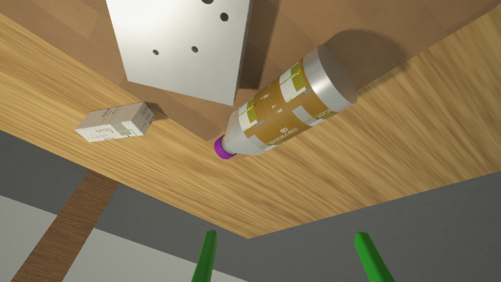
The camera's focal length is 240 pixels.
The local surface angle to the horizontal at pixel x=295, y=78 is 66°.
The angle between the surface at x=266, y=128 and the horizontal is 18°.
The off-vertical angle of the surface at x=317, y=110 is 86°.
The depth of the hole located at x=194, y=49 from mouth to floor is 0.005 m.
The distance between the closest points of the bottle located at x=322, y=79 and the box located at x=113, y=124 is 0.091 m.
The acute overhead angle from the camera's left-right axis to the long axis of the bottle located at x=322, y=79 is 48°.
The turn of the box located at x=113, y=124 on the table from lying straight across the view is 18°.
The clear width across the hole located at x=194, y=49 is 0.006 m.
